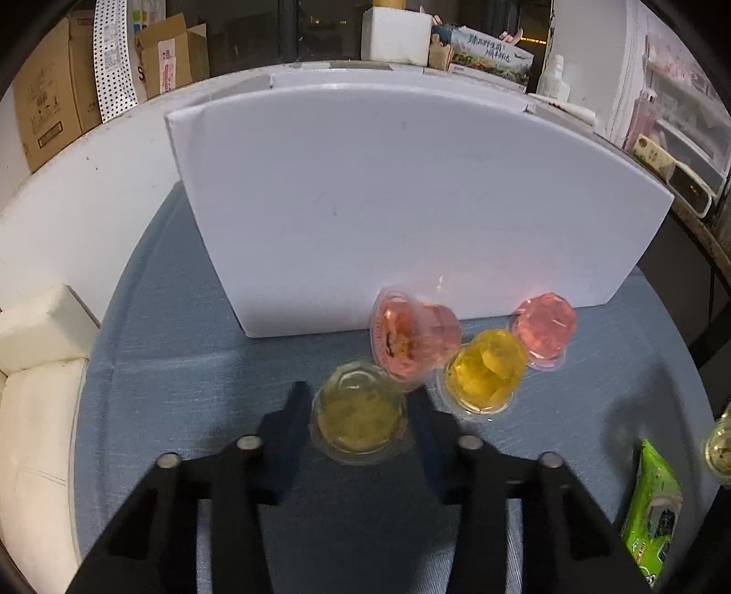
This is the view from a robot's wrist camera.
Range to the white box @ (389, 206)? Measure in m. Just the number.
0.092
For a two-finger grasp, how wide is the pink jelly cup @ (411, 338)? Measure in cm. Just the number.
3.9
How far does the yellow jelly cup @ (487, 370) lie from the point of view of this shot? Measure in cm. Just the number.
11.4
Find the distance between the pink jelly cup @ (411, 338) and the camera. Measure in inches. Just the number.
4.7
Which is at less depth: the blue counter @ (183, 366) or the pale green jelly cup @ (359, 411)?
pale green jelly cup
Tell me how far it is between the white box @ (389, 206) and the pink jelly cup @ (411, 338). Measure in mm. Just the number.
56
